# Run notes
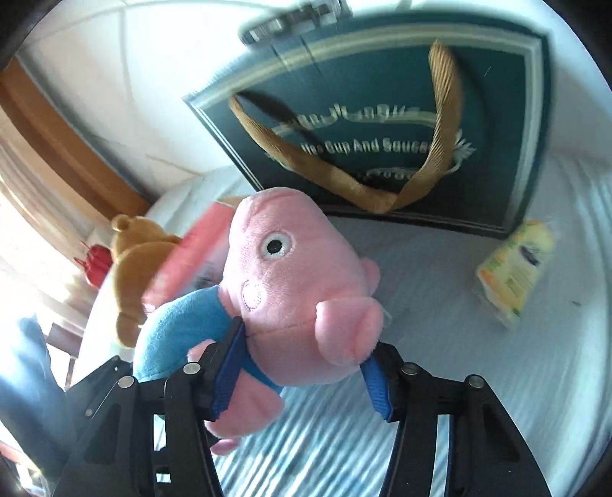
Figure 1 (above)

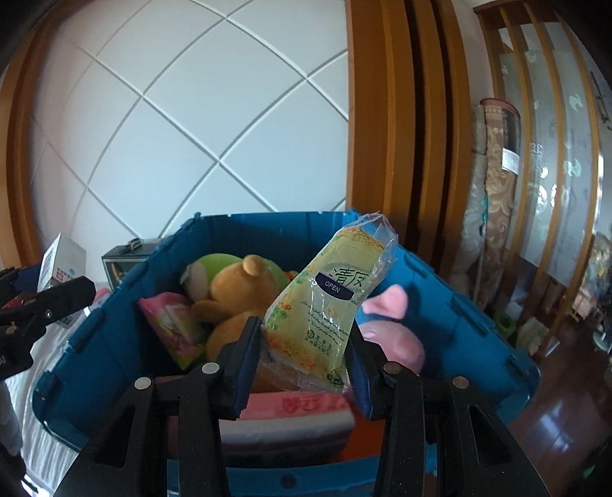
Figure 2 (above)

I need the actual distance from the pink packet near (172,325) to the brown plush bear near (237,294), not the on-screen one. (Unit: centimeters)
Straight line: 9.7cm.

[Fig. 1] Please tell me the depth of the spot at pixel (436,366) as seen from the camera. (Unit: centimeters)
About 13.2cm.

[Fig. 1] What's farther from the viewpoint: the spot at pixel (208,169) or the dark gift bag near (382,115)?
The spot at pixel (208,169) is more distant.

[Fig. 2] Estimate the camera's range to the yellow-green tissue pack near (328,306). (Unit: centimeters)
The camera is 9.3cm from the yellow-green tissue pack near (328,306).

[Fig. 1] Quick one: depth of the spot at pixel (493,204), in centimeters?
Estimated at 12.1cm.

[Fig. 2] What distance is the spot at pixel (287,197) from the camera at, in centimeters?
Close to 78.2cm.

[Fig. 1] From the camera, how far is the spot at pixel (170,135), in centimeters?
The camera is 40.9cm from the spot at pixel (170,135).

